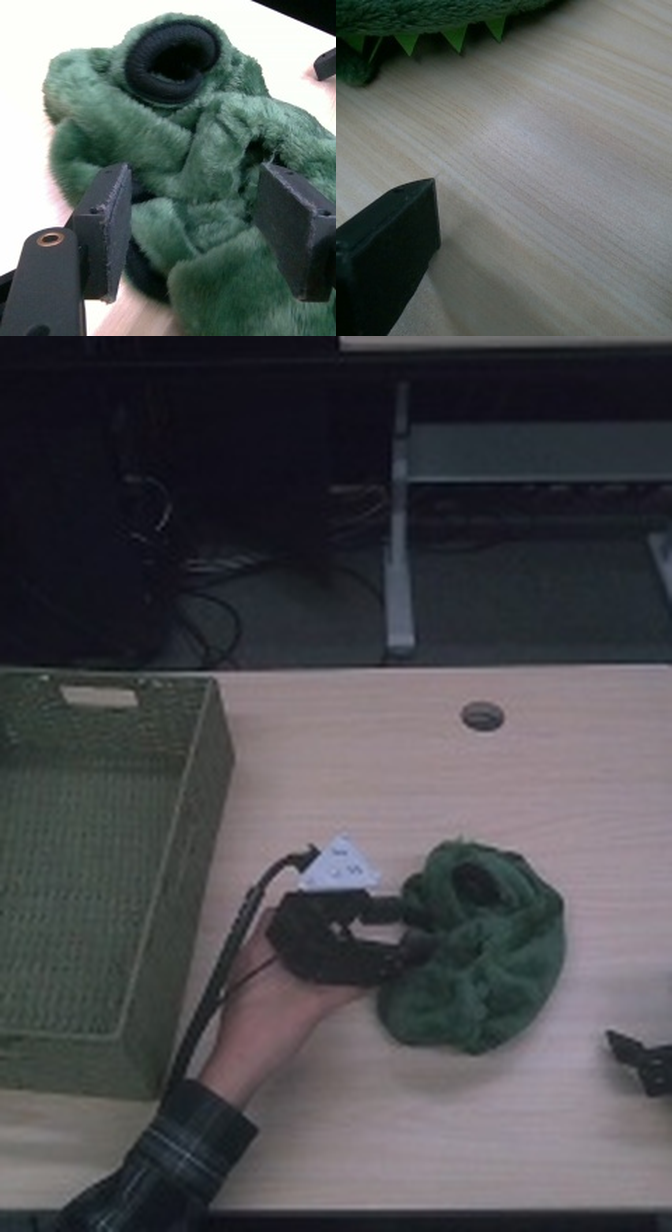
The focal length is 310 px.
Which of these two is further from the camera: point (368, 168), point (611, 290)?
Point (368, 168).
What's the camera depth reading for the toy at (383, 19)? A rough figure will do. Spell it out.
One hundred fourteen millimetres.
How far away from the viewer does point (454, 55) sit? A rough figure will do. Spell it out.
One hundred forty-three millimetres.
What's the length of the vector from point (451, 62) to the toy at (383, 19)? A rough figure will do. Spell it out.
Thirty-three millimetres.
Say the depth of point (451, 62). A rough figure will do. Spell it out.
One hundred forty-one millimetres.
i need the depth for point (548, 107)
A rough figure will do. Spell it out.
One hundred twenty-three millimetres.
